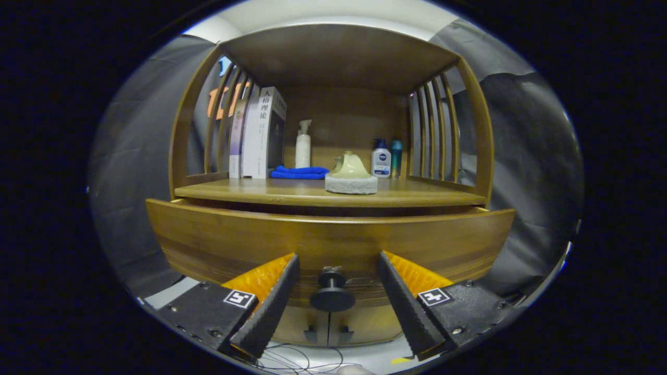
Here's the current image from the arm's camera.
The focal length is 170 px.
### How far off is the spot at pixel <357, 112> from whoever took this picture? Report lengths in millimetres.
513 mm

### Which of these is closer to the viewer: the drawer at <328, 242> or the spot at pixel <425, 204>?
The drawer at <328, 242>

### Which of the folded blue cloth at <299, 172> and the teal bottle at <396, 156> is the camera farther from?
The teal bottle

